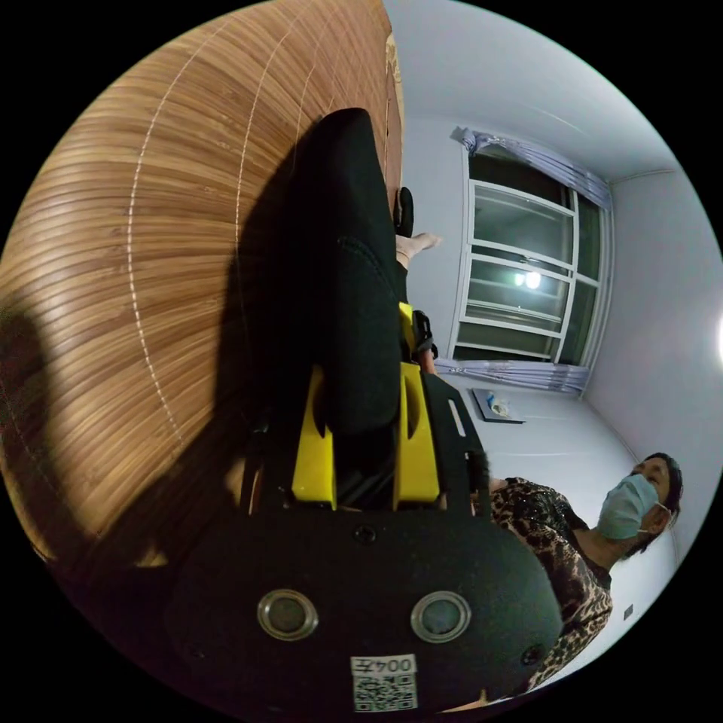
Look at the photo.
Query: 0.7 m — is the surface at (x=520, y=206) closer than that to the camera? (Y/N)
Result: N
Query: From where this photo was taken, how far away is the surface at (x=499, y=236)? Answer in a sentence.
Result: Its depth is about 1.99 m.
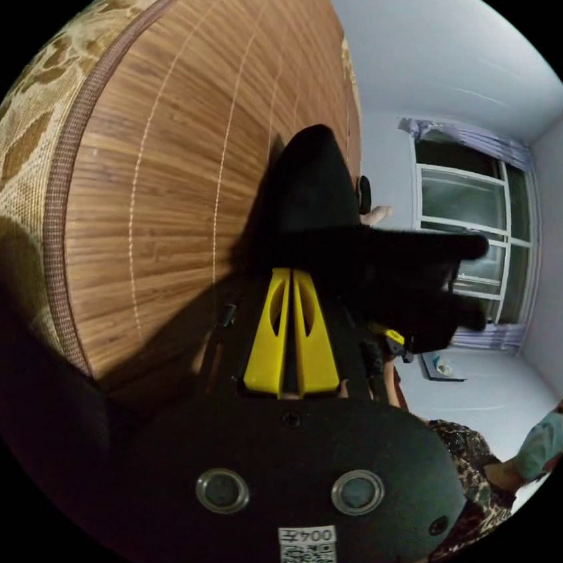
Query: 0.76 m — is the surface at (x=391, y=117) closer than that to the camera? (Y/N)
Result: N
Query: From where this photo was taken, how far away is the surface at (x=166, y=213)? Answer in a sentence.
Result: Its depth is about 0.11 m.
